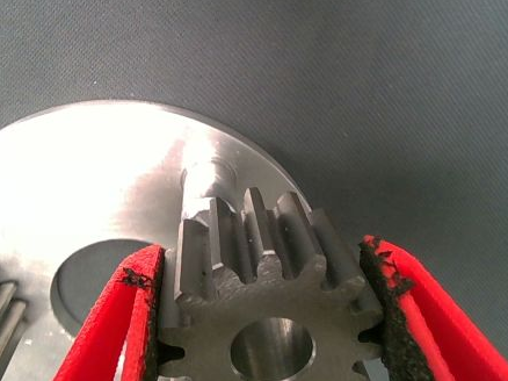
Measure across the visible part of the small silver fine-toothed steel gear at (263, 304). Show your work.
Physical size ≈ 3.8 cm
Edges: (161, 304), (378, 304)
Size in pixels = 378 - 161 = 217 px
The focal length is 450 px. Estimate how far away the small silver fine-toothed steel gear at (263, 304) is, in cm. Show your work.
Depth = focal length * physical size / size in pixels = 450 * 3.8 / 217 = 7.9 cm
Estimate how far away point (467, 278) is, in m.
0.161
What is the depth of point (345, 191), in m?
0.147
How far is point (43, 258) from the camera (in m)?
0.144
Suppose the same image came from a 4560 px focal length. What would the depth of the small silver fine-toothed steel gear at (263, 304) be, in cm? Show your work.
Depth = focal length * physical size / size in pixels = 4560 * 3.8 / 217 = 79.9 cm
